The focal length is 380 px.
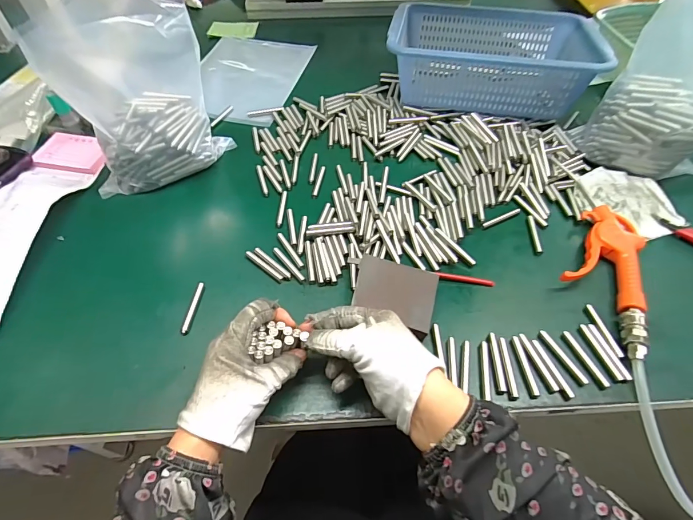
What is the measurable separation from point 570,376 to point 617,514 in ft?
0.421

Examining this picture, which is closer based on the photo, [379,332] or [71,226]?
[379,332]

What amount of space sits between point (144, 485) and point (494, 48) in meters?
0.804

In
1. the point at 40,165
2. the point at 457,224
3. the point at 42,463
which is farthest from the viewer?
the point at 42,463

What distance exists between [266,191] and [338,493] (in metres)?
0.408

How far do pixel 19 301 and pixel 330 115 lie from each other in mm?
465

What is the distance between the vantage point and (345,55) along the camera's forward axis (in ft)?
2.841

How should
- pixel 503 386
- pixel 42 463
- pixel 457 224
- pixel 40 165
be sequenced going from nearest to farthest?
pixel 503 386, pixel 457 224, pixel 40 165, pixel 42 463

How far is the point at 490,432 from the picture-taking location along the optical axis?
0.827 feet

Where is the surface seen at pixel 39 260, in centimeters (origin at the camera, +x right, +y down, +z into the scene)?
(-34.5, 0.0, 42.7)

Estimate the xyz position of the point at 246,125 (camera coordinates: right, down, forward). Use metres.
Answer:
(-0.156, -0.210, 0.596)

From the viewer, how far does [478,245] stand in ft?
1.479

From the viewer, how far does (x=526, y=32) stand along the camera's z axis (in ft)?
2.185

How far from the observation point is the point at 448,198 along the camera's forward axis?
49.2 centimetres

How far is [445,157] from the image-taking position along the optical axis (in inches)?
21.49

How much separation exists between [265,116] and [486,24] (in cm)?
42.1

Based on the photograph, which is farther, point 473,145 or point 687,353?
point 473,145

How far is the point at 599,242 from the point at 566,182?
0.110 meters

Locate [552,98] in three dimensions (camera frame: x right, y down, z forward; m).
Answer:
(0.294, -0.231, 0.552)

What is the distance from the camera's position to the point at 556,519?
24.2 cm

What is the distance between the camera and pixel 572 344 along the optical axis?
37.5 cm

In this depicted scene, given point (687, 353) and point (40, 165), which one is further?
point (40, 165)

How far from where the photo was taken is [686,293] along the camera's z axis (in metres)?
0.402
